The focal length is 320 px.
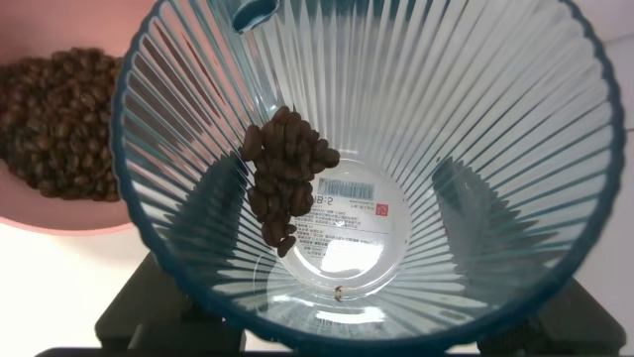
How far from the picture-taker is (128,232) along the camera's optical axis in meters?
0.244

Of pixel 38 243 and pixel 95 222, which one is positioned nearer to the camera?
pixel 95 222

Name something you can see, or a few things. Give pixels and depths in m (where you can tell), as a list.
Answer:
- pale pink bowl (59,214): 0.181 m
- translucent pale-blue ribbed cup (447,109)

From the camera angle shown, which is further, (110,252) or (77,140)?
(110,252)

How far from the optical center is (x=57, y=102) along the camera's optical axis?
19.8cm

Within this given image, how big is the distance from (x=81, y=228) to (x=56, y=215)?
0.020 metres

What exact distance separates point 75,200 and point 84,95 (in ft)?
0.220

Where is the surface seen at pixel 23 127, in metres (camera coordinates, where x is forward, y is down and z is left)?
(0.191, -0.033, 0.175)

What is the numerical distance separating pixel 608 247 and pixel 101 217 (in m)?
0.546

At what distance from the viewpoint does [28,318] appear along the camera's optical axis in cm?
22.0

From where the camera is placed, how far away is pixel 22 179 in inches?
7.51

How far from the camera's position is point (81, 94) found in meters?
0.203

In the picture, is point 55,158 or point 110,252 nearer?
point 55,158

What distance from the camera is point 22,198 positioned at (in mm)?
180

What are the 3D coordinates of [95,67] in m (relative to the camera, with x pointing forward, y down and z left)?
(0.211, -0.076, 0.145)

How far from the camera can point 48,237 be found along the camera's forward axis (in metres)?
0.223

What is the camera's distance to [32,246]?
0.718 feet
